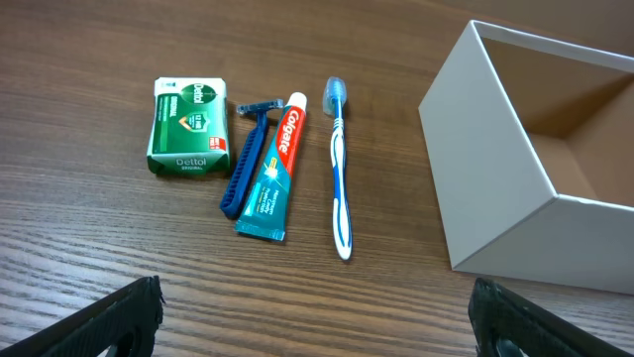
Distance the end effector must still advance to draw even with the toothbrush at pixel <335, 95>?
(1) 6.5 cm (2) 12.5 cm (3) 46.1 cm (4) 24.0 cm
4
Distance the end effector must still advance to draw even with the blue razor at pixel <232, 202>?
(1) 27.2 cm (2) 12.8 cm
2
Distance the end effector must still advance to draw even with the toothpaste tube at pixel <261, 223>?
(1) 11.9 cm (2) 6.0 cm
1
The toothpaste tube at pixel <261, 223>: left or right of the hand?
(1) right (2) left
2
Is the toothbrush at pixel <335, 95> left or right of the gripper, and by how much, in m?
0.017 m right
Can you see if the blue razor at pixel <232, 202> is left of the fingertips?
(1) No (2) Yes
2
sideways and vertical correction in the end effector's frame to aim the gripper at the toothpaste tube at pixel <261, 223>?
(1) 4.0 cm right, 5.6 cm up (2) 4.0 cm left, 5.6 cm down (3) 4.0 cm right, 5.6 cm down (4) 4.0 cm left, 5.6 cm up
2
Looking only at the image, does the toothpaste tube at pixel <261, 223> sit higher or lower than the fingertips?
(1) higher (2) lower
1
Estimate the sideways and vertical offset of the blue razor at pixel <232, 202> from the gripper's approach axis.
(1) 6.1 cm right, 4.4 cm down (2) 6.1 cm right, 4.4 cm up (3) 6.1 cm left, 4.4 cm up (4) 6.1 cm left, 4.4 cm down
4
